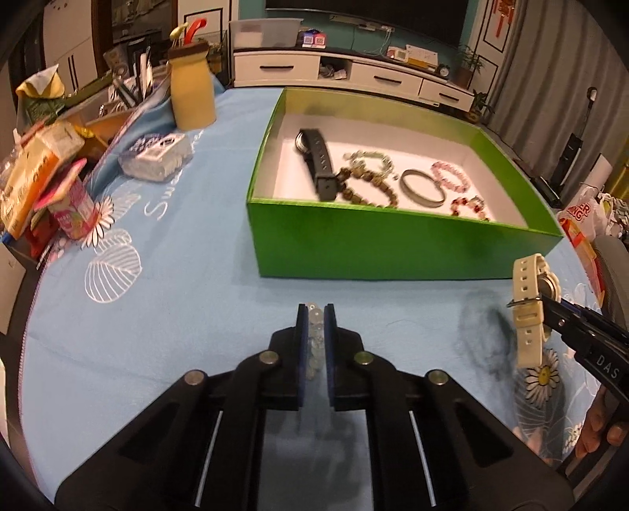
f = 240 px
- What's the distance from my viewpoint to point 400,204, in millimetres? Just the number.
= 234
- What's the distance from my viewpoint to point 150,122, in millimetres? Just the number.
= 244
- What's the distance from my viewpoint to point 406,268, in millimetres? Just the number.
= 165
- What's the distance from my viewpoint to point 365,329, in millimetres? Just the number.
= 157
- What's the distance from my viewpoint to point 157,356, in millimetres? Just the number.
= 126
- What's the distance from my viewpoint to point 244,197, in millimetres? Just the number.
= 221
